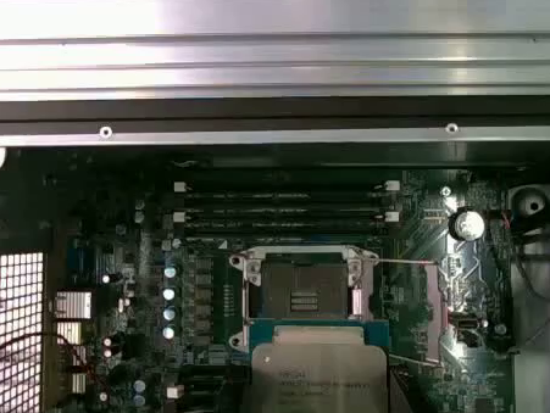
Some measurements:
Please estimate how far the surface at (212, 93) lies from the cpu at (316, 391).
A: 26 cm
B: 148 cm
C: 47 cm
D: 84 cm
A: 26 cm
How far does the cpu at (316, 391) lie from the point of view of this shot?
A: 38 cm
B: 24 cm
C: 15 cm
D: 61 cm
C: 15 cm
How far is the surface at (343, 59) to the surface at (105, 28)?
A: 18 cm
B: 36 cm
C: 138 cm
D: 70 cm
A: 18 cm
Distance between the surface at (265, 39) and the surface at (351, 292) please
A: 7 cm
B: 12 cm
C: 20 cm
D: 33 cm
C: 20 cm
